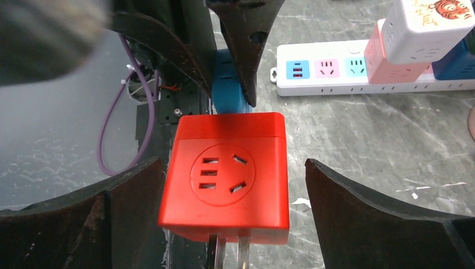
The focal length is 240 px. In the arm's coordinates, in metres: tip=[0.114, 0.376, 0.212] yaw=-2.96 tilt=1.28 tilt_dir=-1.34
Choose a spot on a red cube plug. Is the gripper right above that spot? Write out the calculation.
Red cube plug: at (226, 179)
Going straight down, the gripper lands at: (232, 163)
Gap right in the image ≈ 0.005 m, ignoring height (the point only appears left of the landing spot because of the viewpoint)
Gap up in the image ≈ -0.017 m
Image right, in the arm's axes = (cos(yaw), sin(yaw)) = (cos(-2.96), sin(-2.96)) = (-0.984, -0.181)
Image up, in the arm's axes = (-sin(yaw), cos(yaw)) = (0.181, -0.984)
Move = gap right × image right + gap up × image up = 0.005 × (-0.984, -0.181) + (-0.017) × (0.181, -0.984) = (-0.008, 0.016) m
Goal = tip + move = (0.114, 0.376) + (-0.008, 0.016) = (0.106, 0.392) m
Distance to move = √((-0.008)² + 0.016²) = 0.018 m
Lined up (within 0.02 m)? 0.018 < 0.02, so yes
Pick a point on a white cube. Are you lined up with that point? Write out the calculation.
White cube: at (425, 27)
Going straight down, the gripper lands at: (232, 163)
Gap right in the image ≈ 0.169 m
Gap up in the image ≈ 0.137 m
Image right, in the arm's axes = (cos(yaw), sin(yaw)) = (cos(-2.96), sin(-2.96)) = (-0.984, -0.181)
Image up, in the arm's axes = (-sin(yaw), cos(yaw)) = (0.181, -0.984)
Move = gap right × image right + gap up × image up = 0.169 × (-0.984, -0.181) + 0.137 × (0.181, -0.984) = (-0.141, -0.165) m
Goal = tip + move = (0.114, 0.376) + (-0.141, -0.165) = (-0.027, 0.211) m
Distance to move = √((-0.141)² + (-0.165)²) = 0.217 m
Lined up (within 0.02 m)? 0.217 ≥ 0.02, so no
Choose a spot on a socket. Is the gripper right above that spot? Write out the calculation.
Socket: at (335, 84)
Going straight down, the gripper lands at: (232, 163)
Gap right in the image ≈ 0.111 m
Gap up in the image ≈ 0.160 m
Image right, in the arm's axes = (cos(yaw), sin(yaw)) = (cos(-2.96), sin(-2.96)) = (-0.984, -0.181)
Image up, in the arm's axes = (-sin(yaw), cos(yaw)) = (0.181, -0.984)
Move = gap right × image right + gap up × image up = 0.111 × (-0.984, -0.181) + 0.160 × (0.181, -0.984) = (-0.080, -0.178) m
Goal = tip + move = (0.114, 0.376) + (-0.080, -0.178) = (0.034, 0.198) m
Distance to move = √((-0.080)² + (-0.178)²) = 0.195 m
Lined up (within 0.02 m)? 0.195 ≥ 0.02, so no
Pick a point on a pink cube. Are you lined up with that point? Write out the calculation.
Pink cube: at (392, 66)
Going straight down, the gripper lands at: (232, 163)
Gap right in the image ≈ 0.169 m
Gap up in the image ≈ 0.149 m
Image right, in the arm's axes = (cos(yaw), sin(yaw)) = (cos(-2.96), sin(-2.96)) = (-0.984, -0.181)
Image up, in the arm's axes = (-sin(yaw), cos(yaw)) = (0.181, -0.984)
Move = gap right × image right + gap up × image up = 0.169 × (-0.984, -0.181) + 0.149 × (0.181, -0.984) = (-0.139, -0.177) m
Goal = tip + move = (0.114, 0.376) + (-0.139, -0.177) = (-0.025, 0.199) m
Distance to move = √((-0.139)² + (-0.177)²) = 0.225 m
Lined up (within 0.02 m)? 0.225 ≥ 0.02, so no
